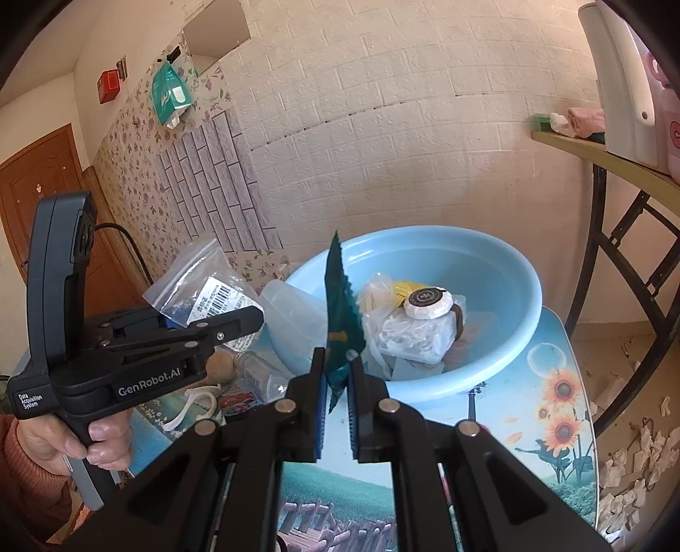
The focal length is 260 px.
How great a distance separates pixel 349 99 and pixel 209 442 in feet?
2.535

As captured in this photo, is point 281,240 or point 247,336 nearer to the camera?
point 247,336

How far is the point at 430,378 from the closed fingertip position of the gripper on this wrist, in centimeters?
5.4

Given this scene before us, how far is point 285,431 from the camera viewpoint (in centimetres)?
7.0

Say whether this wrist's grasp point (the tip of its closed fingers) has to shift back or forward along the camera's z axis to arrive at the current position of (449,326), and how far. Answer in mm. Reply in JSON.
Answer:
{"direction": "forward", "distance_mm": 50}

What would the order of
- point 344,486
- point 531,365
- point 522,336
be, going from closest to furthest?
point 522,336 → point 344,486 → point 531,365

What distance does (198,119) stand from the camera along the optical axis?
0.765 metres

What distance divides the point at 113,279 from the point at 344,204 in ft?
6.908

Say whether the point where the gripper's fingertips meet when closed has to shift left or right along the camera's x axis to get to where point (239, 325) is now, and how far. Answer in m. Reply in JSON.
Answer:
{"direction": "left", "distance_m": 0.065}

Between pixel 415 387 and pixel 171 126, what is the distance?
1130mm

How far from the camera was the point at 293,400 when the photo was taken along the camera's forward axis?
8.2cm

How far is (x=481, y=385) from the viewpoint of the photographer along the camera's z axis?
21.1cm

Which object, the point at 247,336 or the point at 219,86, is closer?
the point at 247,336

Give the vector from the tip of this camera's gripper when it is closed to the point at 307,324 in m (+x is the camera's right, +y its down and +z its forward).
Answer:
(-0.024, -0.008, 0.062)

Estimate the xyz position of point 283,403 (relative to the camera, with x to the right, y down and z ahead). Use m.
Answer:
(-0.018, 0.038, 0.078)

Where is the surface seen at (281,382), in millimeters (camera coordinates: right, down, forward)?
(-60, 104, 264)

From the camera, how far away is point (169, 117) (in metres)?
0.685

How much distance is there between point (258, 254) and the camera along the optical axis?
1078 millimetres

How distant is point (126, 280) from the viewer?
5.650ft

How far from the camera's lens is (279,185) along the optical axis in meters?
0.838

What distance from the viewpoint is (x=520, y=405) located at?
0.176 metres

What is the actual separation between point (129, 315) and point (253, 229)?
917 mm

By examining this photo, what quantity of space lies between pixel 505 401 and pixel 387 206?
2.150 feet

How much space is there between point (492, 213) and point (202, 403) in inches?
30.96

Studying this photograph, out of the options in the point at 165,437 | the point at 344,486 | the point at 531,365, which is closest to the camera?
the point at 344,486

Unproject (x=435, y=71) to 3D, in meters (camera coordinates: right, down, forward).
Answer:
(0.246, -0.541, 0.456)

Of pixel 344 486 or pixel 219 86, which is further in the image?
pixel 219 86
